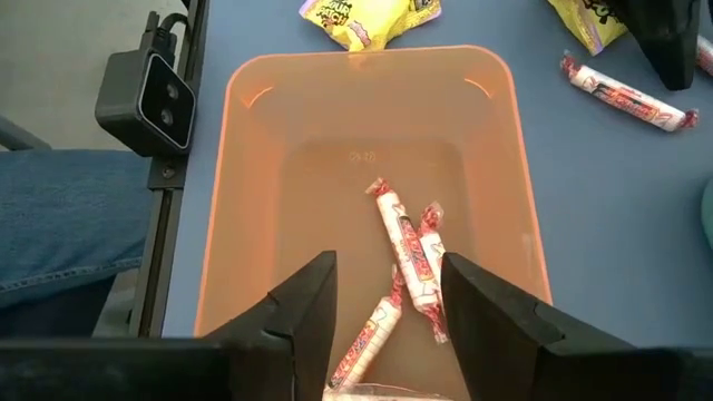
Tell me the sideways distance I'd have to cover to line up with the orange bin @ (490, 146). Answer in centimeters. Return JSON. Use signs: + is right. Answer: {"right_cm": 5.3}
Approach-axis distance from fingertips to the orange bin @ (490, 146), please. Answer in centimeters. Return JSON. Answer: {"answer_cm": 7.9}
